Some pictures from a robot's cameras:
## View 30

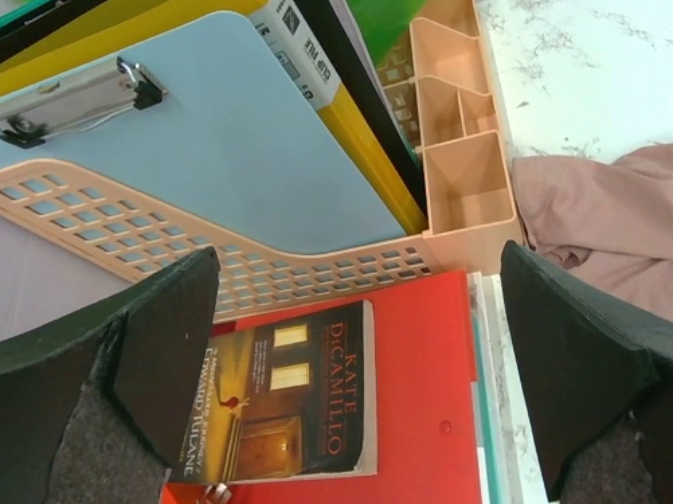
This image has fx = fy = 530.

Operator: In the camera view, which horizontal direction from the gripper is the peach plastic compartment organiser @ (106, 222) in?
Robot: Left
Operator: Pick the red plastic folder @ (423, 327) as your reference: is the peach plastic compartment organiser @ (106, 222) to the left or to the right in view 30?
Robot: Left
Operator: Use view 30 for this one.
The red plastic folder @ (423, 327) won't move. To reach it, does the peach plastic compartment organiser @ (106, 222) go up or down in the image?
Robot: Down
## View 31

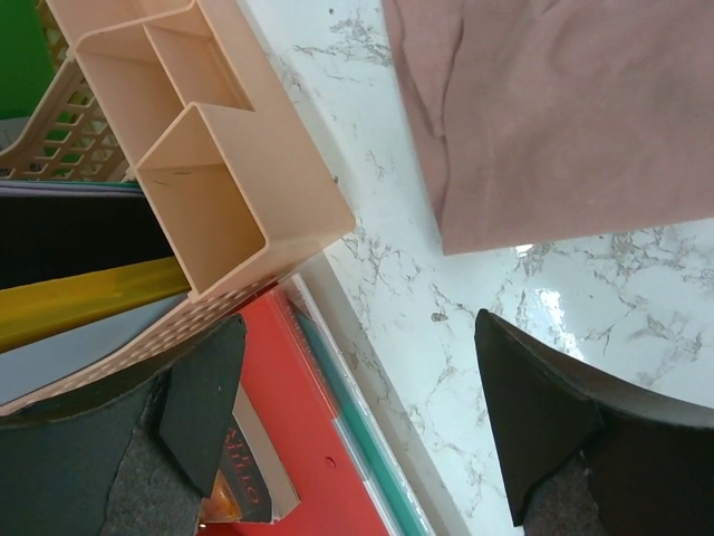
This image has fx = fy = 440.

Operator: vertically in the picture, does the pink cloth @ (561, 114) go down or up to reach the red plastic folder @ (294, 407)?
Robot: Down
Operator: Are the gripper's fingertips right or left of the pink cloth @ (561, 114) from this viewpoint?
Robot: Left
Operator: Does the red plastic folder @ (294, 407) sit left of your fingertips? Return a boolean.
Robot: True
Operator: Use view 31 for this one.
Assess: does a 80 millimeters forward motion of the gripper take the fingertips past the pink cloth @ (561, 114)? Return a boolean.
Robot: False
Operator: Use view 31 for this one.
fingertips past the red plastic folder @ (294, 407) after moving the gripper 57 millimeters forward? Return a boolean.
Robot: True
